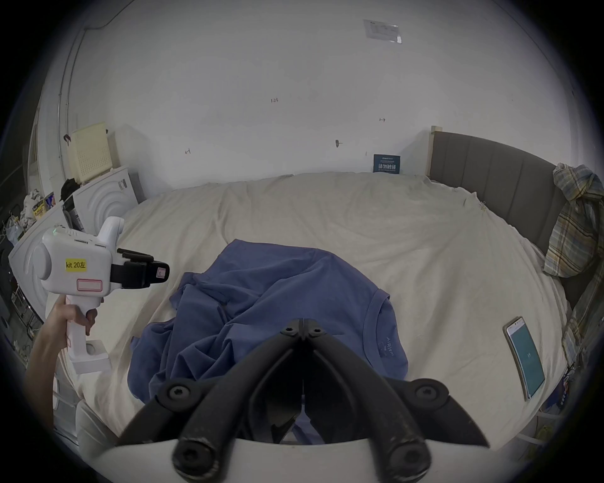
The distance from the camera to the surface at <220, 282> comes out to 29.2 cm.
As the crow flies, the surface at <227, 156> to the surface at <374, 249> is 104.0 cm.
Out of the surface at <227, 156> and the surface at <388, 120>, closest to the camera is the surface at <388, 120>.
